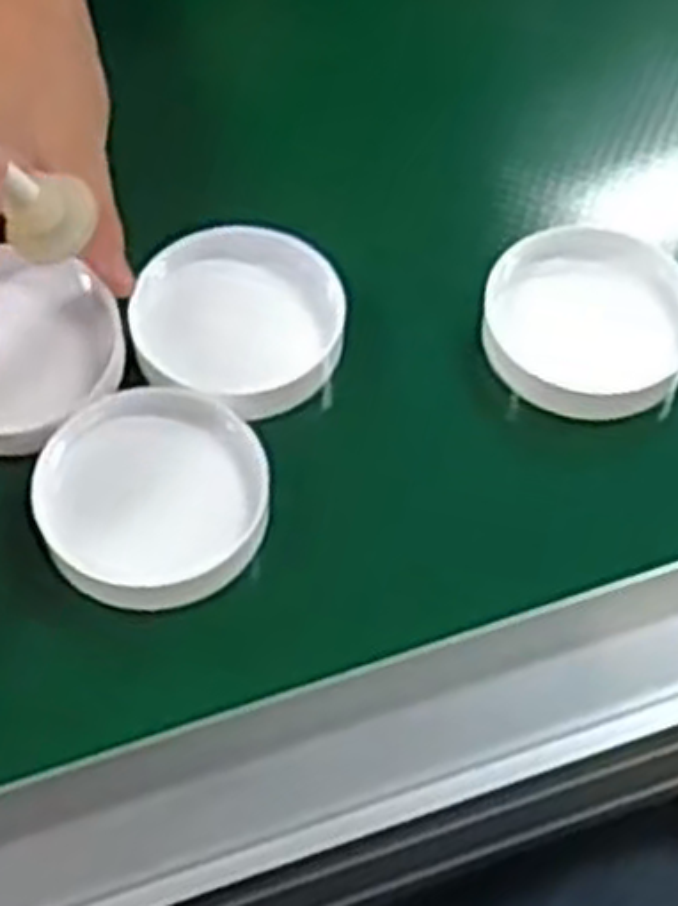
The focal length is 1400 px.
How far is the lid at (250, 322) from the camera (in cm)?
51.6
